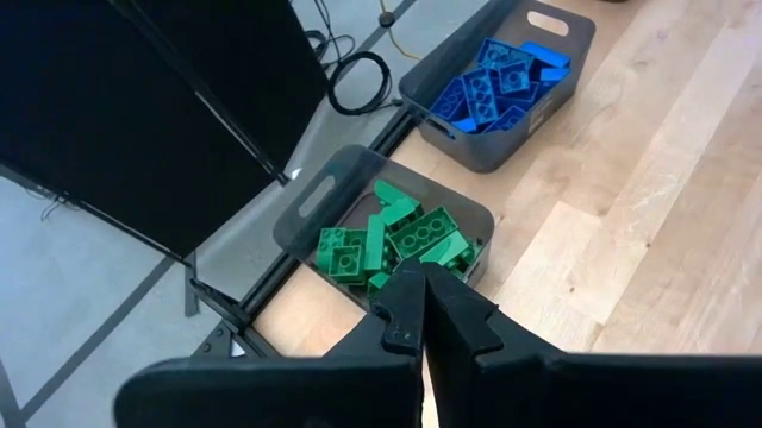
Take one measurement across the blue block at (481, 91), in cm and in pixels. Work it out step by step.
Real size ≈ 6.7 cm
Edge pixels: (478, 69), (487, 122)
Size in pixels = √((487 - 478)² + (122 - 69)²) = 54 px
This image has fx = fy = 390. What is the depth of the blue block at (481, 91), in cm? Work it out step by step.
Depth = focal length × real size / size in pixels = 390 × 6.7 / 54 = 48.4 cm
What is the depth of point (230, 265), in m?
1.556
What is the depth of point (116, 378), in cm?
147.2
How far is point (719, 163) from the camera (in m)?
0.386
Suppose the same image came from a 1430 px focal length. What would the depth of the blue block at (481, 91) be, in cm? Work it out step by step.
Depth = focal length × real size / size in pixels = 1430 × 6.7 / 54 = 177.4 cm
